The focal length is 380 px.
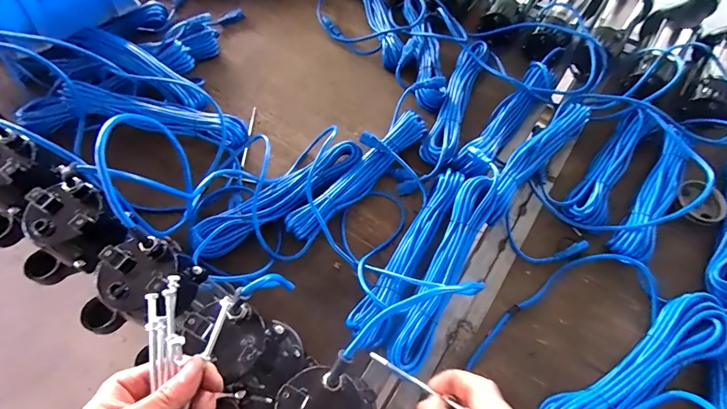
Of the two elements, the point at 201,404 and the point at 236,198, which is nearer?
the point at 201,404

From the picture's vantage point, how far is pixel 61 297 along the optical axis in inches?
62.22

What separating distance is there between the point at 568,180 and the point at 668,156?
0.185 m

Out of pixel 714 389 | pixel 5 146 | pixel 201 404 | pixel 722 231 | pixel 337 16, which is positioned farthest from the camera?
pixel 337 16

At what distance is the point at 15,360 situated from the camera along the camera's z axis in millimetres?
1520

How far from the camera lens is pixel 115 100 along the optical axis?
0.718m

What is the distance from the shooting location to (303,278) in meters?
0.654

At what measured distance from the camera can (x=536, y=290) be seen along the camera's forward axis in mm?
665

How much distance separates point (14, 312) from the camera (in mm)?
1506

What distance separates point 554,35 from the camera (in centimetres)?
86.7

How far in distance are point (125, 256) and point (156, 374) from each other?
0.185m

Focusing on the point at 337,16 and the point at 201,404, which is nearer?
the point at 201,404

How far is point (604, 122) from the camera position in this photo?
0.854 meters

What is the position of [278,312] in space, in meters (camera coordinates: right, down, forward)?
(-0.139, 0.178, 0.627)

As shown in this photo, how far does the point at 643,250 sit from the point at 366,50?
71.1cm

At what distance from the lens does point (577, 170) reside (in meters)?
0.822

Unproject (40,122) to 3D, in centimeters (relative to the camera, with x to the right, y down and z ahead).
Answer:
(-62.5, -15.8, 74.0)

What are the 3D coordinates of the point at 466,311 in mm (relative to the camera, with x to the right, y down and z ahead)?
(173, 180, 643)

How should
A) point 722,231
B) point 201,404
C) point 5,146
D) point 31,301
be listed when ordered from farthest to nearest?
point 31,301, point 722,231, point 5,146, point 201,404

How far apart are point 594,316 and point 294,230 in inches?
21.18

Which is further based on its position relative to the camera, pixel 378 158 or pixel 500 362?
pixel 378 158

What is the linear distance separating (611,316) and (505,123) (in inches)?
16.09

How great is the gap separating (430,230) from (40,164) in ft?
1.863
